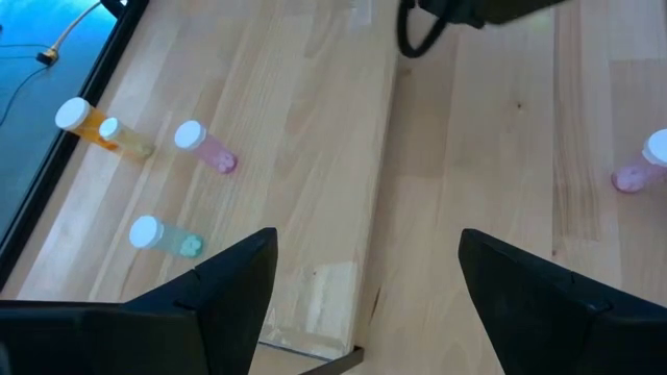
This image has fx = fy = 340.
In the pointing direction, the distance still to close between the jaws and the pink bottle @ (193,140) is nineteen centimetres.
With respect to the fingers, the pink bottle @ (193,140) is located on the left.
